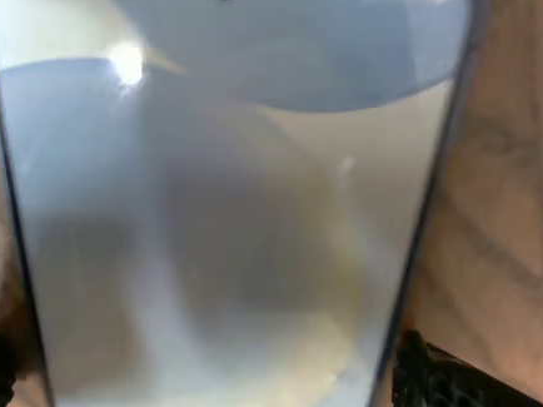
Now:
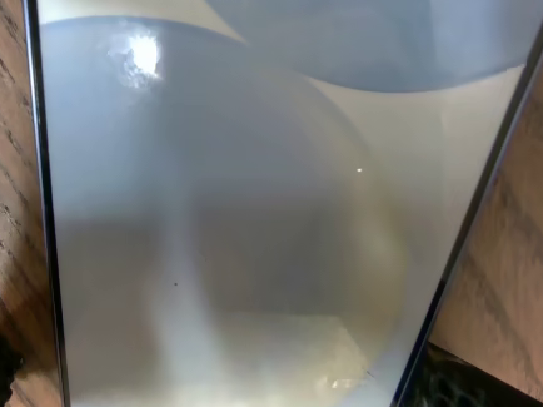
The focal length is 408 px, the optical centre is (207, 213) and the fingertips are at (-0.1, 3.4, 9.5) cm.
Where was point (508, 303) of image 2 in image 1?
[459, 299]
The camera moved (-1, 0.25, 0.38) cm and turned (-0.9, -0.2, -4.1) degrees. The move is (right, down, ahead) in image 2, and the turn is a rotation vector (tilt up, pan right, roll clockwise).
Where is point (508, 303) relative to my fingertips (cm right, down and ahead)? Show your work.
Same point in image 1: (459, 299)
Lens distortion: small
Corrected for the turn = (459, 299) rotated by (0.9, 0.2, 4.1) degrees = (454, 310)
Disparity in x = 454 − 508 = -54 px
Pixels from centre = 454 − 207 = 247 px
Depth = (focal length × move right − pixels from centre × move ahead) ÷ disparity = (408 × (-1) − 247 × 0.38) ÷ (-54) = (-408 − 93.86) ÷ (-54) = -501.86 ÷ (-54) = 9.3 cm
Right of the camera = (x − centre x) × depth ÷ focal length = (508 − 207) × 9.3 ÷ 408 = 6.9 cm
Down from the camera = (y − centre y) × depth ÷ focal length = (303 − 213) × 9.3 ÷ 408 = 2.1 cm
Offset = (right, down, depth) − fingertips = (6.9, 2.1, 9.3) − (-0.1, 3.4, 9.5) = (7.0, -1.3, -0.2) cm
Between the fingers? no
